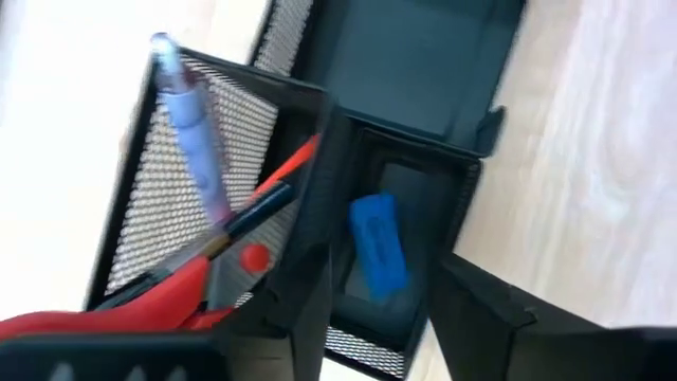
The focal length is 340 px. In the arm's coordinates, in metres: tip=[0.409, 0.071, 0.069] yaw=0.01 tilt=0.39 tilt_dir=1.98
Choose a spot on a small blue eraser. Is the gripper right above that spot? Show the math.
Small blue eraser: at (372, 210)
Spot straight below the gripper: (382, 233)
Gap right in the picture ~ -0.005 m
Gap up in the picture ~ 0.011 m
Picture right, in the arm's axes = (cos(yaw), sin(yaw)) = (cos(0.01), sin(0.01)) = (1.000, 0.010)
Picture up, in the arm's axes = (-sin(yaw), cos(yaw)) = (-0.010, 1.000)
Move = gap right * picture right + gap up * picture up = -0.005 * (1.000, 0.010) + 0.011 * (-0.010, 1.000) = (-0.005, 0.011) m
Target = tip + move = (0.409, 0.071) + (-0.005, 0.011) = (0.404, 0.082) m
Distance to move = sqrt((-0.005)**2 + 0.011**2) = 0.012 m
Lined up (within 0.02 m)? 0.012 < 0.02, so yes
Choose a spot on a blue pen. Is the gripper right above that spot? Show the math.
Blue pen: at (182, 89)
Spot straight below the gripper: (382, 233)
Gap right in the picture ~ -0.052 m
Gap up in the picture ~ 0.049 m
Picture right, in the arm's axes = (cos(yaw), sin(yaw)) = (cos(0.01), sin(0.01)) = (1.000, 0.010)
Picture up, in the arm's axes = (-sin(yaw), cos(yaw)) = (-0.010, 1.000)
Move = gap right * picture right + gap up * picture up = -0.052 * (1.000, 0.010) + 0.049 * (-0.010, 1.000) = (-0.052, 0.048) m
Target = tip + move = (0.409, 0.071) + (-0.052, 0.048) = (0.357, 0.119) m
Distance to move = sqrt((-0.052)**2 + 0.048**2) = 0.071 m
Lined up (within 0.02 m)? 0.071 >= 0.02, so no
